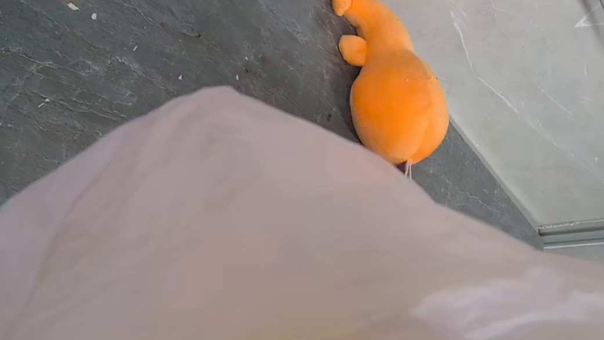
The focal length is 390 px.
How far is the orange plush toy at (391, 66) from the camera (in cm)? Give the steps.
Real size: about 19.1 cm
Opposite edges: (379, 1), (409, 165)
Size in pixels = sqrt((409 - 379)^2 + (165 - 1)^2) = 167 px
Distance = focal length * real size / size in pixels = 390 * 19.1 / 167 = 44.6 cm
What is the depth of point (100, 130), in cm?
29.1
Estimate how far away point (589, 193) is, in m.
0.715
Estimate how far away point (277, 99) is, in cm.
40.4
